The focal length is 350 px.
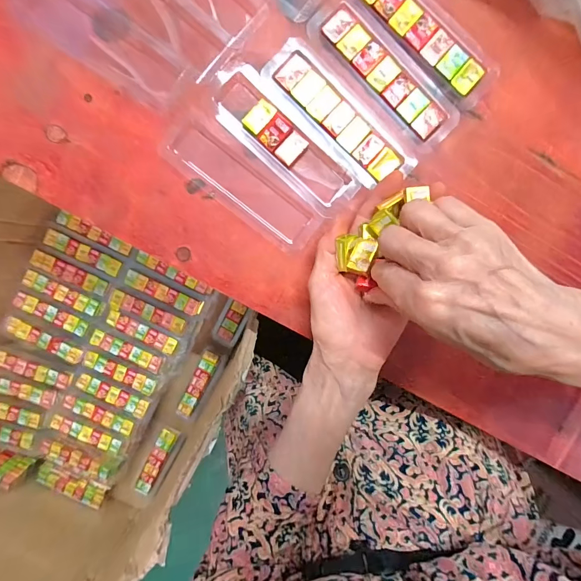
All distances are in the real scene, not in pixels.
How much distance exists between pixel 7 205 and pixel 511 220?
0.60 meters

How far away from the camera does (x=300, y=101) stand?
273 millimetres

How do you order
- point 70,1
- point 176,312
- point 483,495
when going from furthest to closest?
point 176,312
point 483,495
point 70,1

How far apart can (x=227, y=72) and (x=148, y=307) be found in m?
0.40

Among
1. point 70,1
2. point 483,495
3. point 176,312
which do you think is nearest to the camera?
point 70,1

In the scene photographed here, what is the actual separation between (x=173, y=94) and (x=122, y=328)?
0.41m

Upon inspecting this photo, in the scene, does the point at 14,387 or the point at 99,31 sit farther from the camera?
the point at 14,387

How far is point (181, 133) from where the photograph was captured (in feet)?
0.92

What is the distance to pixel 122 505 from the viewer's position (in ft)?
2.21

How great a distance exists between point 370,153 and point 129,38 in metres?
0.21

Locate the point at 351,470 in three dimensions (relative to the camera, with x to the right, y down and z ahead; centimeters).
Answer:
(5.6, 16.3, 31.2)

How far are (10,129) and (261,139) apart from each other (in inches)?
7.65

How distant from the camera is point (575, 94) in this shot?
0.941 feet

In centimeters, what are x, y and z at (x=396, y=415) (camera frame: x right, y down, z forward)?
(11.0, 13.0, 35.6)

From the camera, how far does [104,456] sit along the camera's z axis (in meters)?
0.59

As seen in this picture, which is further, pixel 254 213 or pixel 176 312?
pixel 176 312

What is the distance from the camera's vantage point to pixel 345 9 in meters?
0.27

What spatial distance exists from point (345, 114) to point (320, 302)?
0.500 ft

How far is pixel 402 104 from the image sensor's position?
10.91 inches

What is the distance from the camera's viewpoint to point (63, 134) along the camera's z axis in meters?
0.28

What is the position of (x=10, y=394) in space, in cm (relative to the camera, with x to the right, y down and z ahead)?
(-45.8, 17.1, 58.2)

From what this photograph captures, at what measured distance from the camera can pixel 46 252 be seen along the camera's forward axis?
563 millimetres
